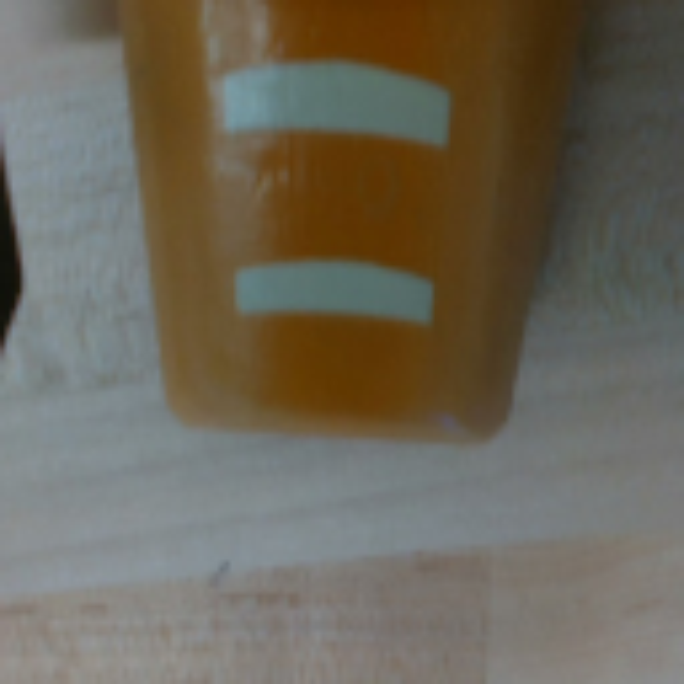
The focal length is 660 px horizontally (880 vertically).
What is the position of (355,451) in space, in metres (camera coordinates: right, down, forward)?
(0.002, 0.016, 0.127)

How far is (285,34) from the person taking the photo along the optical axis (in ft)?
0.215

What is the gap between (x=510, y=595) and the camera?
0.143 metres

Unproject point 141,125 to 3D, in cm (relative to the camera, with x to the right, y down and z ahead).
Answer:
(-2.4, -1.9, 7.9)

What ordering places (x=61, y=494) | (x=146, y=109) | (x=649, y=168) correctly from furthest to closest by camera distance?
(x=61, y=494)
(x=649, y=168)
(x=146, y=109)

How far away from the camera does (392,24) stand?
6.6 centimetres

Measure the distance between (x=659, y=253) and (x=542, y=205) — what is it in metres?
0.030

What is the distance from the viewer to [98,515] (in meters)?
0.135

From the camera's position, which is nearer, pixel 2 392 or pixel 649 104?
pixel 649 104

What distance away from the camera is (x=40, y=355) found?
117mm

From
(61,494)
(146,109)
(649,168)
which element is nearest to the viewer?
(146,109)

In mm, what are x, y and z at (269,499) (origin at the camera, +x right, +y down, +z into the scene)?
(-15, 24, 132)

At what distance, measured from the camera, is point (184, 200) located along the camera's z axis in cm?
7.6

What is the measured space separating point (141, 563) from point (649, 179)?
4.39 inches

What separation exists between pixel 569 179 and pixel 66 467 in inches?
3.91

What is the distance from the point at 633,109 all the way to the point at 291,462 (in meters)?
0.074

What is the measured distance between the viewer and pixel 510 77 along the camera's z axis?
7.4 centimetres

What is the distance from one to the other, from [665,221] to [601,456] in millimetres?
38

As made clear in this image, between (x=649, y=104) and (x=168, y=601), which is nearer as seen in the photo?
(x=649, y=104)

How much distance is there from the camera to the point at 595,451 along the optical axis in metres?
0.126

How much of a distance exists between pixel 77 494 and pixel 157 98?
0.079 meters

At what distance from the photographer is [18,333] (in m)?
0.115
